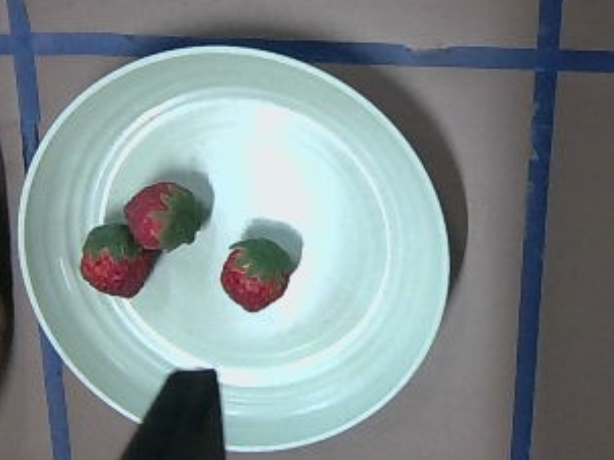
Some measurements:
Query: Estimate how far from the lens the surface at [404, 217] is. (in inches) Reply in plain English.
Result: I'd say 16.8in.
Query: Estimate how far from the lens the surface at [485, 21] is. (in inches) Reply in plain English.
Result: I'd say 15.8in.
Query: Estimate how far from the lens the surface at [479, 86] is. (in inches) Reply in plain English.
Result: I'd say 16.2in.
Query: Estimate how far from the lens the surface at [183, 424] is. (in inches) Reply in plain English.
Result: I'd say 5.2in.
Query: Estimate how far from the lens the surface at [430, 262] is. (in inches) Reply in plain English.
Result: I'd say 16.8in.
